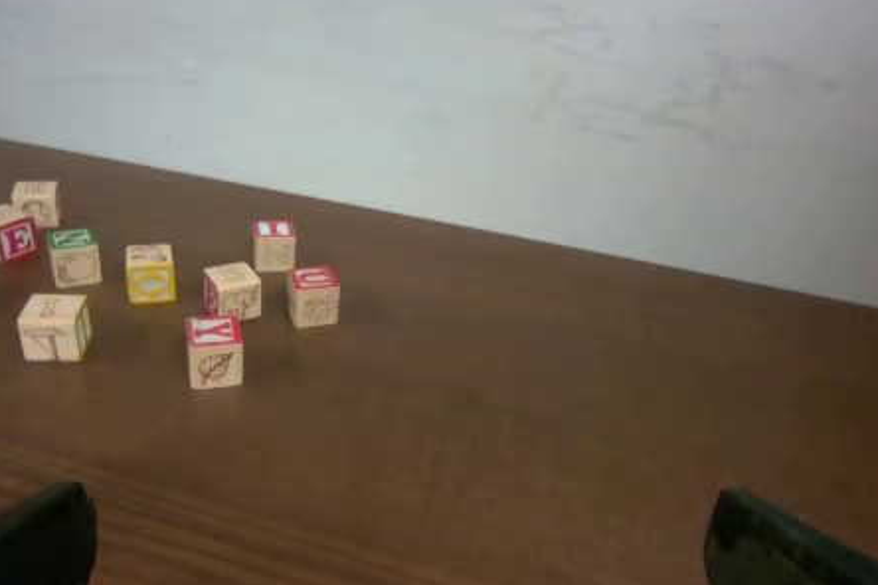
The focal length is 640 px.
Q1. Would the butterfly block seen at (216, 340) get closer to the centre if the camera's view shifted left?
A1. yes

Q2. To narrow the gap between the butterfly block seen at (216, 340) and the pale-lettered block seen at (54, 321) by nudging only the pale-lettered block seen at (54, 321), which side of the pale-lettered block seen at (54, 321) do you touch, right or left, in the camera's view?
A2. left

